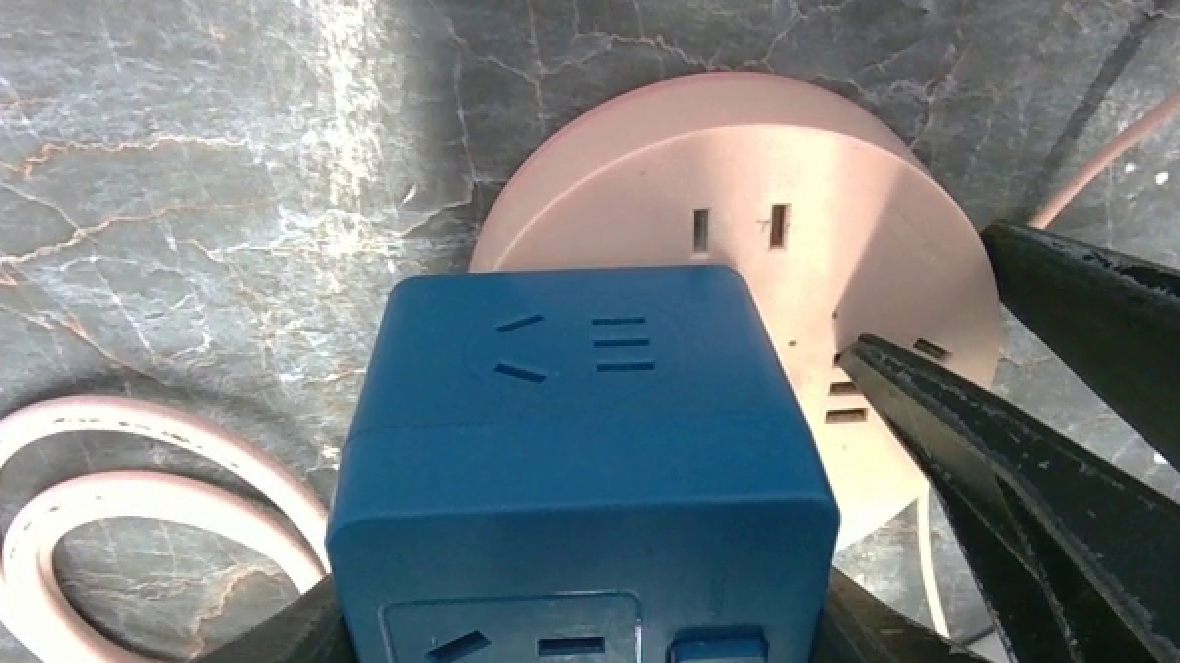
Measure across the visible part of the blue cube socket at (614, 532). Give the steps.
Physical size ≈ 5.7 cm
Edge pixels: (328, 544), (835, 523)
Apparent size = √((835 − 328)² + (544 − 523)²) = 507 px
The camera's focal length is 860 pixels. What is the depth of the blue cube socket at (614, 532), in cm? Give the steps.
Depth = focal length × physical size / apparent size = 860 × 5.7 / 507 = 9.7 cm
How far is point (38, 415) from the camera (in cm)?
18.7
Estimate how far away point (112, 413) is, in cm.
18.8
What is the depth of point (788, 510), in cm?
9.7
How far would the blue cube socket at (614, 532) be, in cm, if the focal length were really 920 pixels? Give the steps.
Depth = focal length × physical size / apparent size = 920 × 5.7 / 507 = 10.3 cm
